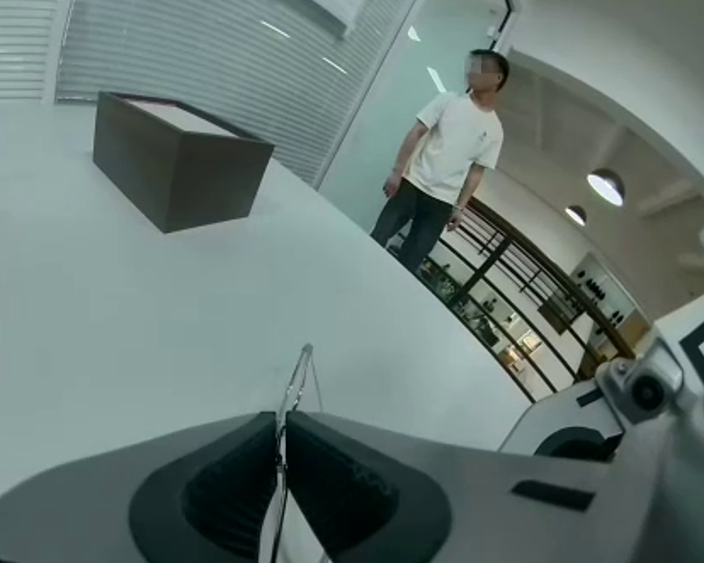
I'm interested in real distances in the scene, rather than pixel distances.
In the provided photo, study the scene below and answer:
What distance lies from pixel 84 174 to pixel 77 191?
0.048 meters

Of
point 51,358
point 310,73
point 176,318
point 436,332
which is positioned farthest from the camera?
point 310,73

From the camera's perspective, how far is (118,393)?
0.298 ft

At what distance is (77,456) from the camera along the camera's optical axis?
0.058 m

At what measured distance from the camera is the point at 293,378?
16.9 centimetres

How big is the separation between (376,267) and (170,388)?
1.063 feet

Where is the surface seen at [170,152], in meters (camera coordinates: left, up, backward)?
(0.140, 0.109, -0.161)

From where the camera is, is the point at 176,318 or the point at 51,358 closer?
the point at 51,358

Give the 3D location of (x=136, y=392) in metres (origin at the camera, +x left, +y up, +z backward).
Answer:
(0.111, -0.061, -0.098)

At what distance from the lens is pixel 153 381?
0.108 metres

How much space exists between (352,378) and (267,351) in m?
0.073

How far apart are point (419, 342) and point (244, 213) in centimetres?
26.0

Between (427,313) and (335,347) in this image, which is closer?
(335,347)

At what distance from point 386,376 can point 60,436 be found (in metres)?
0.234

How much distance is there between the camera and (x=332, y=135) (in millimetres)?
1101

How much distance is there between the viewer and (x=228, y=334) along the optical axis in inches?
6.44

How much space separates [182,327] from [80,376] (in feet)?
0.235

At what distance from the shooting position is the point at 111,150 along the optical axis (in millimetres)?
190

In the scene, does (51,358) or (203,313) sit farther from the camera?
(203,313)

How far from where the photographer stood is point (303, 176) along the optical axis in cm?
114.7

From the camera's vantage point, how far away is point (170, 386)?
4.44 inches

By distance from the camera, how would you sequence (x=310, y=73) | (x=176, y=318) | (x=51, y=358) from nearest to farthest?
(x=51, y=358)
(x=176, y=318)
(x=310, y=73)

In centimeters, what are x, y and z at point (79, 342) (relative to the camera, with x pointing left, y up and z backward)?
(15.1, -3.6, -9.1)
